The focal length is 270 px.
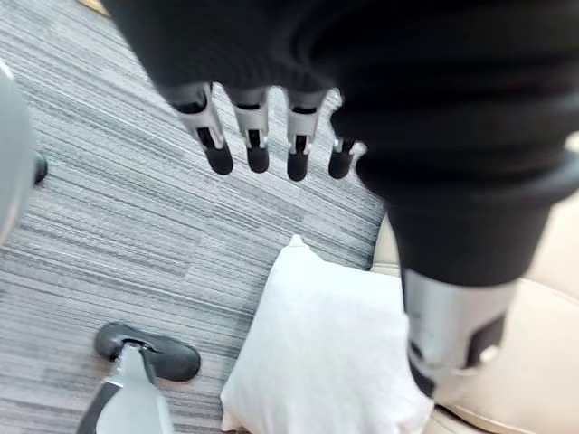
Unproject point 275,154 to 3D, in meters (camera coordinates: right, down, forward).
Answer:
(-0.047, -0.164, 0.632)

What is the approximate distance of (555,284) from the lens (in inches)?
14.74

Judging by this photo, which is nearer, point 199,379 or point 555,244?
point 555,244

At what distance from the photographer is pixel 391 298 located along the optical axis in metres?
0.383

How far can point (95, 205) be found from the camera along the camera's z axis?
49.3cm

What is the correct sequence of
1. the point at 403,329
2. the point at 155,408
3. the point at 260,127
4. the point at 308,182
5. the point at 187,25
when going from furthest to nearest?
1. the point at 308,182
2. the point at 403,329
3. the point at 155,408
4. the point at 260,127
5. the point at 187,25

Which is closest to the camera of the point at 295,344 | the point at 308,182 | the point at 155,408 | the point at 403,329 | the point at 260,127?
the point at 260,127

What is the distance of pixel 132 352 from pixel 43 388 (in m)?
0.255

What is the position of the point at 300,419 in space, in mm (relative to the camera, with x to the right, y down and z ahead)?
(7, 267, 375)

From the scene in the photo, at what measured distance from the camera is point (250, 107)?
0.455 feet

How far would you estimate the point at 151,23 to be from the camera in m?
0.061

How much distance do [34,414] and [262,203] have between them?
1.742 ft

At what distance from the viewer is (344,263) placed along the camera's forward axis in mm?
693

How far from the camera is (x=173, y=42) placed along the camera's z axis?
6.5 centimetres

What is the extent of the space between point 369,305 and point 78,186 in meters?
0.531

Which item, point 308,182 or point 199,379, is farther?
point 308,182

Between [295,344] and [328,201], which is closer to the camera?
[295,344]

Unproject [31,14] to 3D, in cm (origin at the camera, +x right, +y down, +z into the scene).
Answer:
(-46.7, -37.3, 47.0)

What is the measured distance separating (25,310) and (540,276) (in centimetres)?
78.0

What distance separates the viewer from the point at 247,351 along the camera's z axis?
0.515m

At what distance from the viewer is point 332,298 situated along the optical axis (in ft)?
1.402

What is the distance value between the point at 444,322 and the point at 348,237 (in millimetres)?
625

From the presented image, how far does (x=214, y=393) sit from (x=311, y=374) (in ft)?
0.910
